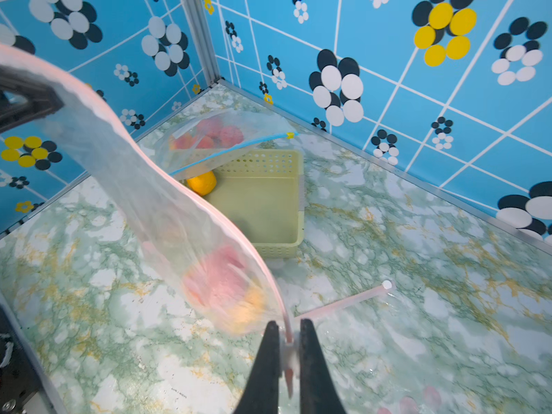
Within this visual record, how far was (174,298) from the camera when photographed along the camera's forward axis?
0.44m

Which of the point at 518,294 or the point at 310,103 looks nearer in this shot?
the point at 518,294

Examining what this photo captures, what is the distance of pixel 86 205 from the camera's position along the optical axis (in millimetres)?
543

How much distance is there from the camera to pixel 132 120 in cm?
67.2

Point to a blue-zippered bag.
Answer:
[222, 143]

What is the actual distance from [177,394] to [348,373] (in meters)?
0.27

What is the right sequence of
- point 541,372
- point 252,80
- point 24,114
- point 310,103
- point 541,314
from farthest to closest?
point 252,80
point 310,103
point 541,314
point 541,372
point 24,114

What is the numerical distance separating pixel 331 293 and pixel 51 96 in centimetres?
43.6

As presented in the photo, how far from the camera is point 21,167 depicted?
51.1 cm

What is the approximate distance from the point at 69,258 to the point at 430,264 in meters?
0.73

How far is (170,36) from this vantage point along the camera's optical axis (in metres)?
0.64

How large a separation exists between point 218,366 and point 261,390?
15.29 inches

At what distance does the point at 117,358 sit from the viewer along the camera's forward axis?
39.4 centimetres

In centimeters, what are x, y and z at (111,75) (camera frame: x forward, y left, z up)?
(58.6, 41.4, 31.0)

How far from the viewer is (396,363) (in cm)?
37.9

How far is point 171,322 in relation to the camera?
418 mm

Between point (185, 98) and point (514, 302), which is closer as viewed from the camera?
point (514, 302)

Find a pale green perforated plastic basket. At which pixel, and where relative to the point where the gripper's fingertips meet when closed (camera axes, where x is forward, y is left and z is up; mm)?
(266,201), offset (442, 23, 62)

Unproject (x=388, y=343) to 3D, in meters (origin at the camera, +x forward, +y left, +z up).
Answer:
(0.393, -0.191, -0.215)
